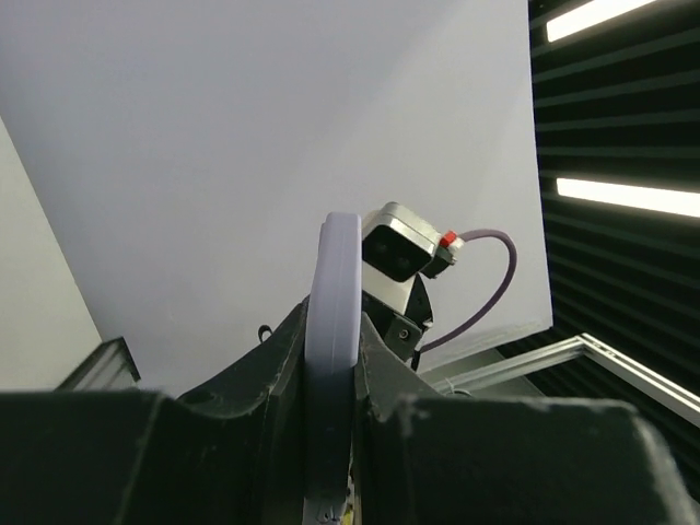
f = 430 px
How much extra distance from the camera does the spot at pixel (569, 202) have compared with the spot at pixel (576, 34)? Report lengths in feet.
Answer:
2.0 feet
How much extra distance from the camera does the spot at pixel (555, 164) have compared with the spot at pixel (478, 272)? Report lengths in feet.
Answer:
6.5 feet
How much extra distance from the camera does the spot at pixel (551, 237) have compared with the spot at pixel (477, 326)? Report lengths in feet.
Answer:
7.1 feet
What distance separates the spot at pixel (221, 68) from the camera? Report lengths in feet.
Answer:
2.4 feet
